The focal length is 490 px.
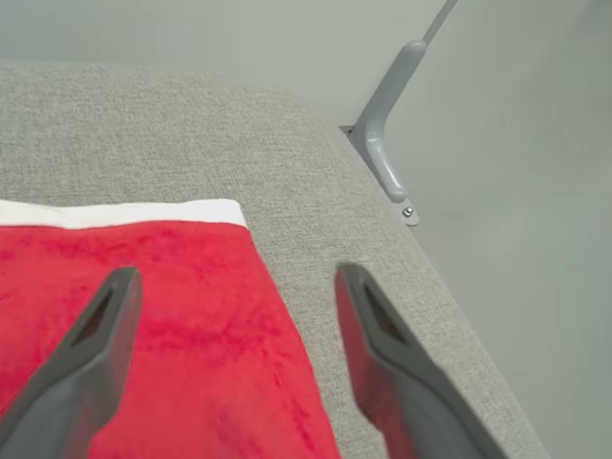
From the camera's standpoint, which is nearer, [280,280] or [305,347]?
[305,347]

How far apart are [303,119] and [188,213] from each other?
0.131m

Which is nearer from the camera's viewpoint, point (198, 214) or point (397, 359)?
point (397, 359)

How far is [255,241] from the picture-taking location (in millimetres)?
229

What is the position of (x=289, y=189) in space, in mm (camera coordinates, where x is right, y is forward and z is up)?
(-9, 266, 21)

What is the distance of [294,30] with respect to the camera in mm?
643

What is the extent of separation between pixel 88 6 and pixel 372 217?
0.409 metres

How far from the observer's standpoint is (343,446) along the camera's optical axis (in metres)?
0.185

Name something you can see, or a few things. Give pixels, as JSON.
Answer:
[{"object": "grey table leg", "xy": [376, 121]}, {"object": "folded red garment", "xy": [1, 401]}]

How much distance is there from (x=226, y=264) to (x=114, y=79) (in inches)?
5.31

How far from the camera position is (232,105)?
0.292 metres

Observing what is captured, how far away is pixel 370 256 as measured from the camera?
0.264m

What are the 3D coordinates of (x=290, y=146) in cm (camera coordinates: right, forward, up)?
(-1.0, 29.2, 4.8)

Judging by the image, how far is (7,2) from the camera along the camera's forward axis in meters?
0.447

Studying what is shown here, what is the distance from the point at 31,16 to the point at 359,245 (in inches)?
17.20

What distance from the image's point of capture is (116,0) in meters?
0.505

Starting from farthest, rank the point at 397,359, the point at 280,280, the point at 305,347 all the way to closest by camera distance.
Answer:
the point at 280,280
the point at 305,347
the point at 397,359

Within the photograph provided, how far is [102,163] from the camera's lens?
0.214 metres
